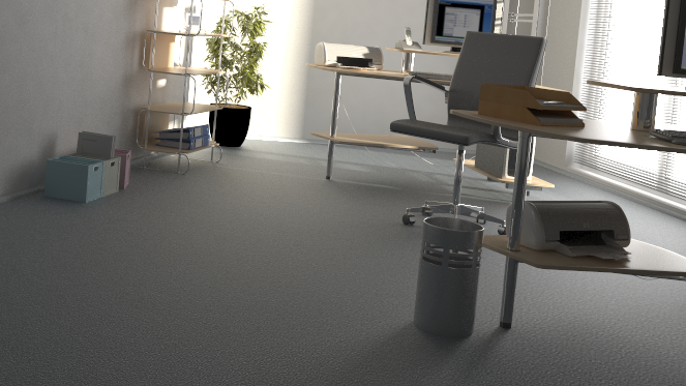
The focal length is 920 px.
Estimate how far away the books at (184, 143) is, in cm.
608.2
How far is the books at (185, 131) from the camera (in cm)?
608.3
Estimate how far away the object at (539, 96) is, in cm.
339.2
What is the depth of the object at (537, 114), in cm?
339.5
